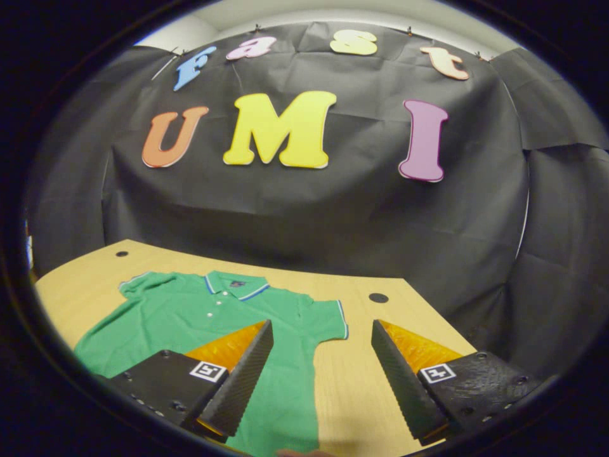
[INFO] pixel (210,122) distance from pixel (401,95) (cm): 68.1
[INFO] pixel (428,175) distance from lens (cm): 50.8
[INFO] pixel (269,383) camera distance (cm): 20.5
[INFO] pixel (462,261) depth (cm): 51.3
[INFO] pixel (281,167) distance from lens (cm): 59.1
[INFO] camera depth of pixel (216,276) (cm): 49.9
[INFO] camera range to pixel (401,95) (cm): 48.0
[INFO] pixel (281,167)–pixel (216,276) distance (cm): 40.5
